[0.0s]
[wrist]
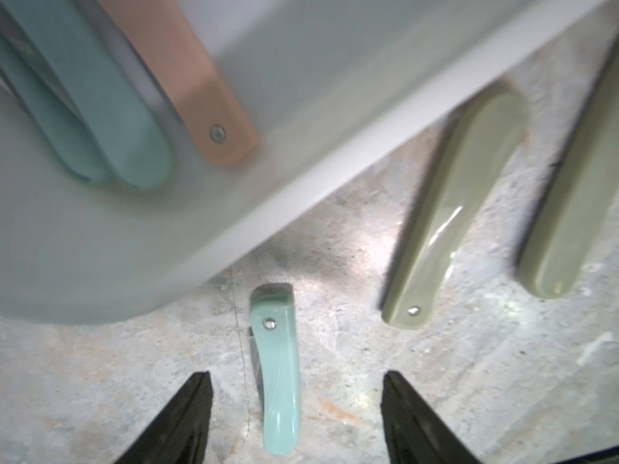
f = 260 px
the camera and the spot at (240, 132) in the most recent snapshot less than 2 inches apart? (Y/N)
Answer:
N.
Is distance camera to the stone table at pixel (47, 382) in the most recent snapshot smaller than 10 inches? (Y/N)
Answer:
Y.
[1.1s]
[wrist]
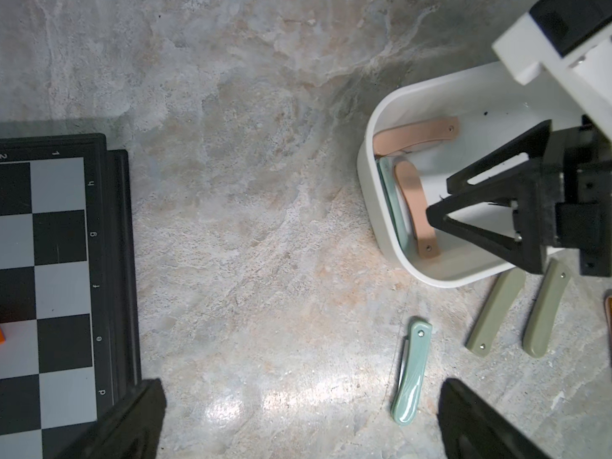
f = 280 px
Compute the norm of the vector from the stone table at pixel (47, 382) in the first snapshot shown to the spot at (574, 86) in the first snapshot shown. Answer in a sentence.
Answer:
Going straight from the stone table at pixel (47, 382) in the first snapshot shown to the spot at (574, 86) in the first snapshot shown covers 11.2 inches.
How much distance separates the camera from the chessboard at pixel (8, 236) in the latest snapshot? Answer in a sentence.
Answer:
The range from the camera to the chessboard at pixel (8, 236) in the latest snapshot is 8.5 inches.
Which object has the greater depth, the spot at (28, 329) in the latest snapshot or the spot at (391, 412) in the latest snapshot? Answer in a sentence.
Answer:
Out of the spot at (28, 329) in the latest snapshot and the spot at (391, 412) in the latest snapshot, the one further from the camera is the spot at (391, 412) in the latest snapshot.
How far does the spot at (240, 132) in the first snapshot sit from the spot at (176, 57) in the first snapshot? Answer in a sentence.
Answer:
In the real scene, the spot at (176, 57) in the first snapshot and the spot at (240, 132) in the first snapshot are separated by 1.2 inches, point to point.
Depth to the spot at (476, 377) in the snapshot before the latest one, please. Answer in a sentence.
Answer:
The spot at (476, 377) in the snapshot before the latest one appears at a camera distance of 5.9 inches.
